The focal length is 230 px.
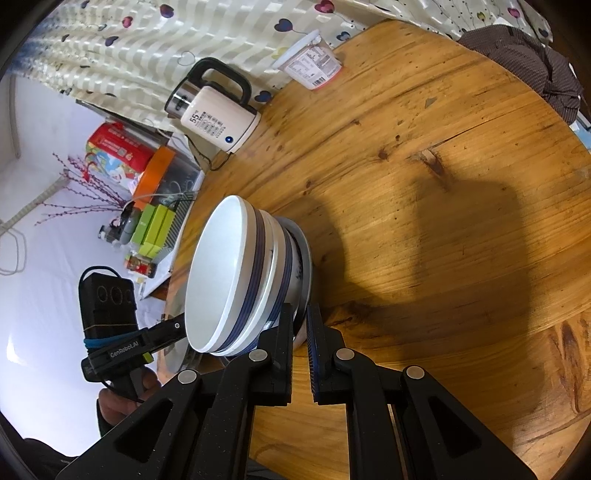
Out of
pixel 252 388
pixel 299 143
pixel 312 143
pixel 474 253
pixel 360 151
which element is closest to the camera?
pixel 252 388

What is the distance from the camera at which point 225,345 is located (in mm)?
121

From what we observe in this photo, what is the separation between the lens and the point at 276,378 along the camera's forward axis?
7.2cm

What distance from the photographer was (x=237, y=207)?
15.2 centimetres

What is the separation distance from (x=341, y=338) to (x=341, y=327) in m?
0.062

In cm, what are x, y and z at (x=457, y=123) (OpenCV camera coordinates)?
(13.0, -10.2, 12.5)

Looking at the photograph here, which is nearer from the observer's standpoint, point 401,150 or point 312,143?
point 401,150

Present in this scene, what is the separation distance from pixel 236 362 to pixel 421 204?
14.3cm

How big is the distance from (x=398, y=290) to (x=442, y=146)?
11.5cm

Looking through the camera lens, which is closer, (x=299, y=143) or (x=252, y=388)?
(x=252, y=388)

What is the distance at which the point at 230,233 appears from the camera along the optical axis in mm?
175

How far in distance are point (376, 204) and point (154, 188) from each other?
33.04 inches

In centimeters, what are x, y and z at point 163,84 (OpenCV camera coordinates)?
(-43.0, -54.4, 49.9)

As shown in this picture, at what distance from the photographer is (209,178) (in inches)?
25.12

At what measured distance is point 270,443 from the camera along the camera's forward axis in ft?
0.470

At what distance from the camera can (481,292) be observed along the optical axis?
8.9 cm

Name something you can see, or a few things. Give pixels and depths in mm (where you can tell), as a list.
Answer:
- dark cloth (532, 66)
- small grey-rimmed plate (306, 266): 140 mm
- tipped yogurt cup (314, 66): 293 mm
- white electric kettle (218, 118): 464 mm

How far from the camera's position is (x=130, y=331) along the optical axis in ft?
0.678
